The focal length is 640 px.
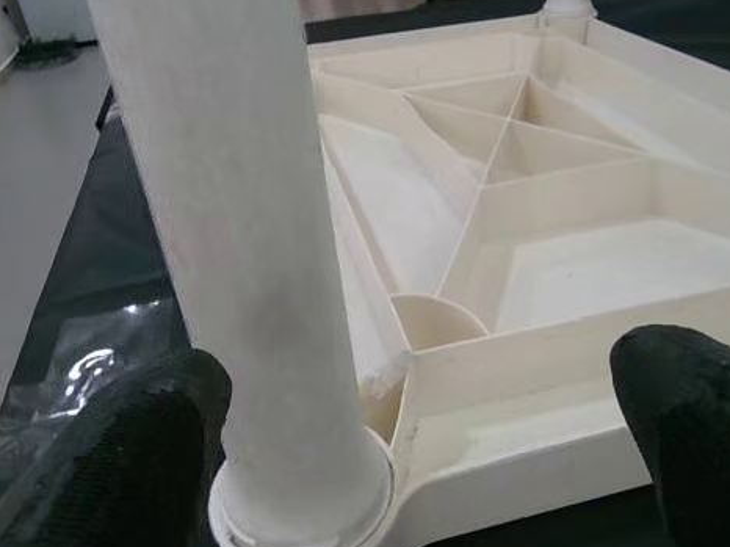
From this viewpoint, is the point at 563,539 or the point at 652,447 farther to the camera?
the point at 563,539

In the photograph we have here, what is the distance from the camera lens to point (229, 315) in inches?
5.15

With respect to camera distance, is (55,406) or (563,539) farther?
(55,406)

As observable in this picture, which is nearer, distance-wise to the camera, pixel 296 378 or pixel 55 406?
pixel 296 378

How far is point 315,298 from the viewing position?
0.136 metres

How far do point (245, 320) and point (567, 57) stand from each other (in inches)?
17.35

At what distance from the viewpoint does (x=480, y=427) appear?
21.0 centimetres

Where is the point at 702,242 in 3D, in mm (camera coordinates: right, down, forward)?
(155, -14, 289)

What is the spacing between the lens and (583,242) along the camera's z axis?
30.1cm

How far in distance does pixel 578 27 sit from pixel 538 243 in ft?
0.981

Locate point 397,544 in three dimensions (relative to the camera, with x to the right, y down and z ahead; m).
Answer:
(0.009, 0.076, 0.175)

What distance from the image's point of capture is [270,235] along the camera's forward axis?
0.125 m

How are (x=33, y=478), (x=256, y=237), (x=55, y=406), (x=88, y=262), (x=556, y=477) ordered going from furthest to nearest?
(x=88, y=262) > (x=55, y=406) > (x=556, y=477) > (x=256, y=237) > (x=33, y=478)

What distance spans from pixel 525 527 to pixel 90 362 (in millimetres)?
207

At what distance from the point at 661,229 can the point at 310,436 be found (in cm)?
22.4

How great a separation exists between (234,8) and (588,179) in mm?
233

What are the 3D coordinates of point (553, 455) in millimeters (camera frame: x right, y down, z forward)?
(54, 52, 180)

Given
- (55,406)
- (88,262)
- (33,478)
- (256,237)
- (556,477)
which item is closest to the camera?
(33,478)

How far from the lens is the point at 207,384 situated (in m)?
0.093

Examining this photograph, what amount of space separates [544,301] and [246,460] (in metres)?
0.159

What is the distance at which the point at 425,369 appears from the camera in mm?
205

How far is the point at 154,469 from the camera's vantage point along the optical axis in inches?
2.85

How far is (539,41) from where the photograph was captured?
493 millimetres
